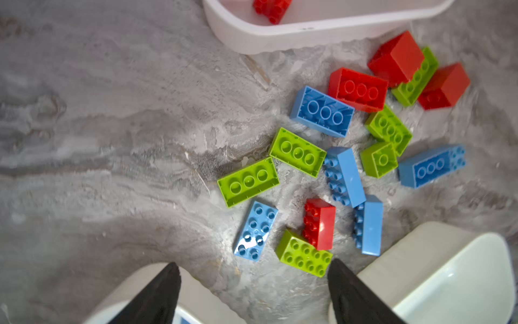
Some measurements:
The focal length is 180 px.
If this shot were printed on clear film and looked at from the front, would the blue lego located at (324, 114) appear on the left or right of the lime green oblong brick located at (407, 92)?
[A] left
[B] right
[A]
Would pushing the small blue brick located at (251, 241) toward the lime green oblong brick located at (407, 92) send it rightward in this image?
[A] yes
[B] no
[A]
If each object's y is its pixel distance from the top edge of the image, which is farther from zero, the lime green oblong brick located at (407, 92) or the small blue brick located at (251, 241)?
[A] the small blue brick
[B] the lime green oblong brick
[A]
